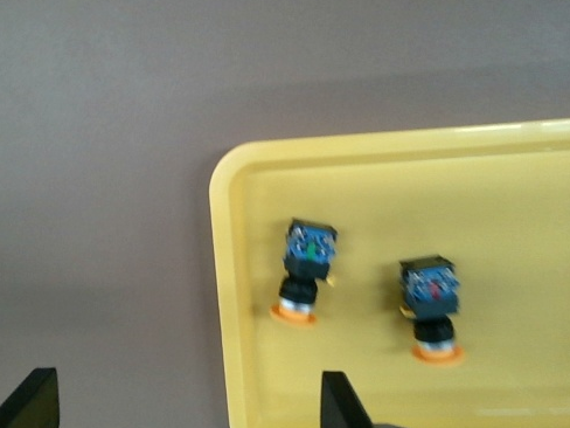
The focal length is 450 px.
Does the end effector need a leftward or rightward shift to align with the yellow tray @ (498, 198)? right
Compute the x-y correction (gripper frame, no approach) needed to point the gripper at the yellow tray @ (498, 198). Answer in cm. right 22.3, up 5.4
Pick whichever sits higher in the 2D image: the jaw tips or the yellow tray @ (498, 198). the yellow tray @ (498, 198)
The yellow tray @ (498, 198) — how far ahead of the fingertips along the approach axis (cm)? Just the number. 18.6
